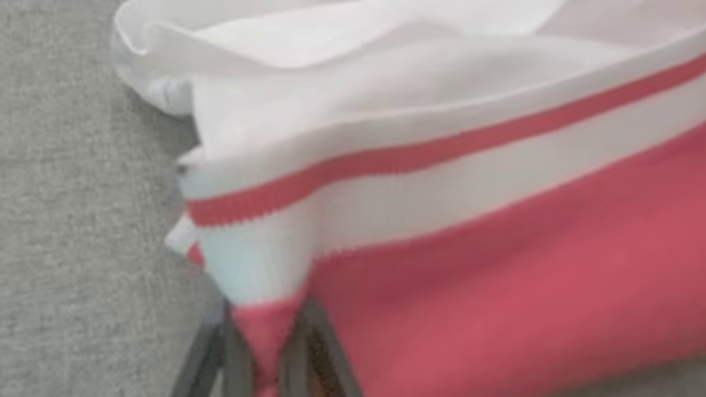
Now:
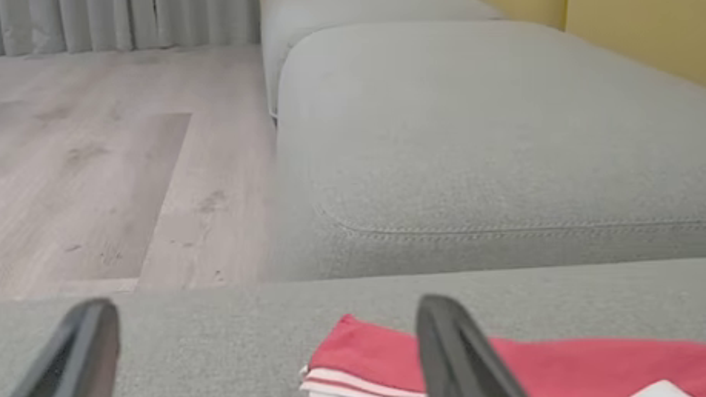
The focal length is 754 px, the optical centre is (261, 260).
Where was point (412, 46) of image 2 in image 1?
out of view
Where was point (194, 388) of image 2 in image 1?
out of view
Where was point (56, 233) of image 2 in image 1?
out of view
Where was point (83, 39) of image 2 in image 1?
out of view
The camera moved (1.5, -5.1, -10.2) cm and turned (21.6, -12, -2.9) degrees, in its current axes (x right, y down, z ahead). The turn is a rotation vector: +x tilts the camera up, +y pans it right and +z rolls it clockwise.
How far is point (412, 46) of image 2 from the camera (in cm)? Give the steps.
Same point in image 1: out of view, so can't triangulate
Depth ≈ 117.6 cm
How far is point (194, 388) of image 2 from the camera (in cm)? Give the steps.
Same point in image 1: out of view, so can't triangulate
Depth ≈ 32.9 cm
